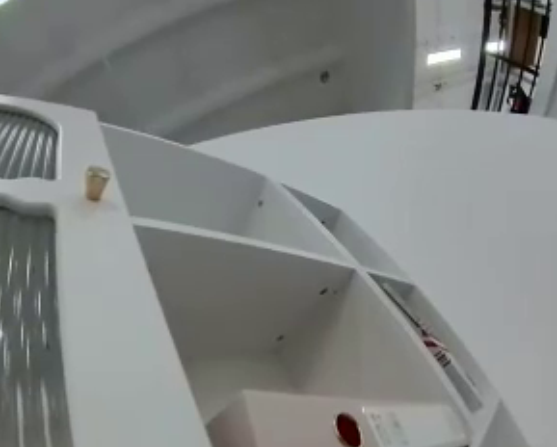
<question>distance from camera to the spot at pixel (459, 351)?</question>
<answer>57.8 cm</answer>
<question>distance from camera to the spot at pixel (288, 272)?</question>
<answer>40.8 cm</answer>
<question>distance from camera to the spot at pixel (280, 101)?</question>
<answer>504.0 cm</answer>
<question>distance from camera to the spot at pixel (135, 178)?</question>
<answer>52.1 cm</answer>
<question>distance from camera to the spot at pixel (243, 320)?</question>
<answer>42.2 cm</answer>
<question>distance from camera to the spot at pixel (342, 214)?</question>
<answer>89.0 cm</answer>
